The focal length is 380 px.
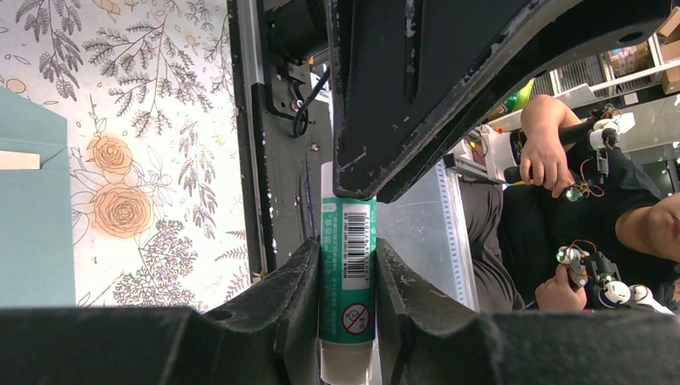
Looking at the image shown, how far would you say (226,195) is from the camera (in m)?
0.349

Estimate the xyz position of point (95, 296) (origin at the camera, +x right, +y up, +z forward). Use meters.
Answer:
(-0.161, -0.069, 0.249)

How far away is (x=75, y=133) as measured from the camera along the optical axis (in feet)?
0.856

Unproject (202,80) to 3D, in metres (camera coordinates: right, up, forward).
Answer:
(-0.128, 0.104, 0.355)

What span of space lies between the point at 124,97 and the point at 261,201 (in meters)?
0.151

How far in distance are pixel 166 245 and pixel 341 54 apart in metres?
0.240

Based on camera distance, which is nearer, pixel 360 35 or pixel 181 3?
pixel 360 35

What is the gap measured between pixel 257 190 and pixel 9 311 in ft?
1.148

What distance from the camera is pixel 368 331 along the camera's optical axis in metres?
0.125

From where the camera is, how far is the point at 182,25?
349mm

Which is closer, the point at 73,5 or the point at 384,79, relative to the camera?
the point at 384,79

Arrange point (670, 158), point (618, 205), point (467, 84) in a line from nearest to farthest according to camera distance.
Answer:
1. point (467, 84)
2. point (618, 205)
3. point (670, 158)

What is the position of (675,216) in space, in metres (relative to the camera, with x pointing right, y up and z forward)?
(0.694, -0.049, 0.742)

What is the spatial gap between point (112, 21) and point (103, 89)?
60 millimetres

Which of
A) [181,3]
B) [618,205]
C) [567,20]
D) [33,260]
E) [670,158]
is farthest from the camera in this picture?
[670,158]

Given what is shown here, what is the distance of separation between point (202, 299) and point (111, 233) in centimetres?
8.7

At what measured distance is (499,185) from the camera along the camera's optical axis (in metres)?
1.097

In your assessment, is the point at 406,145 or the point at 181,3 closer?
the point at 406,145

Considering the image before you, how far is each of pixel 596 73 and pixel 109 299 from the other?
402.2cm

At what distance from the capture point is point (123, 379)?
31 millimetres

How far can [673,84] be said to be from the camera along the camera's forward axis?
2923mm

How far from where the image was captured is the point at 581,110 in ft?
11.069

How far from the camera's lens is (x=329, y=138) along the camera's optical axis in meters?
0.487
